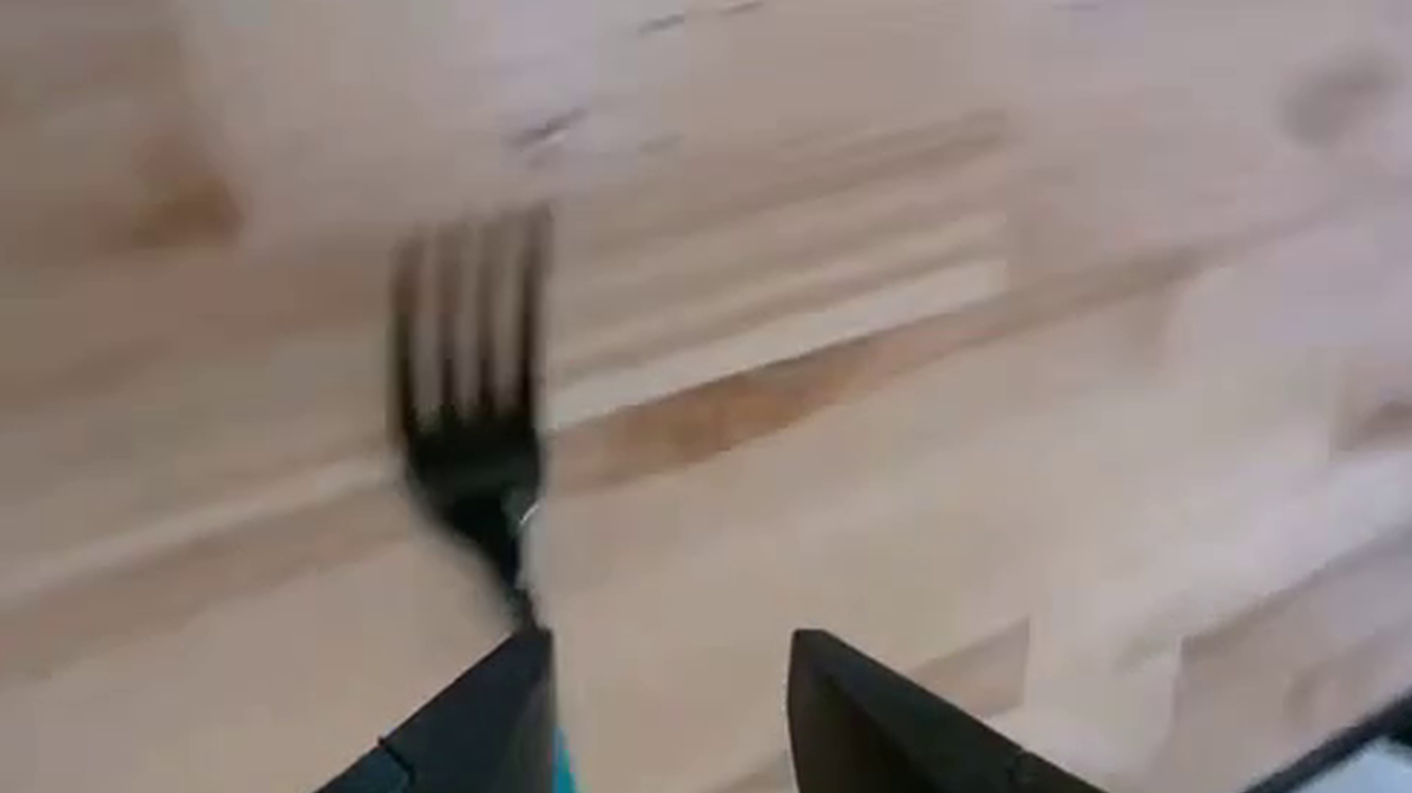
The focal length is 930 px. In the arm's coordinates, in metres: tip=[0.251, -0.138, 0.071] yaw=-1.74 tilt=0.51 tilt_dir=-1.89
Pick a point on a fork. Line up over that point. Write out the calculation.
Fork: pixel (478, 395)
Going straight down, the gripper lands at: (455, 473)
Offset right in the image ~ 0.006 m
Offset up in the image ~ 0.014 m
Image right, in the arm's axes = (cos(yaw), sin(yaw)) = (cos(-1.74), sin(-1.74)) = (-0.168, -0.986)
Image up, in the arm's axes = (-sin(yaw), cos(yaw)) = (0.986, -0.168)
Move = offset right * image right + offset up * image up = 0.006 * (-0.168, -0.986) + 0.014 * (0.986, -0.168) = (0.013, -0.008) m
Goal = tip + move = (0.251, -0.138) + (0.013, -0.008) = (0.264, -0.146) m
Length of the move = sqrt(0.013**2 + (-0.008)**2) = 0.015 m
Already lined up (within 0.02 m)? 0.015 < 0.02, so yes
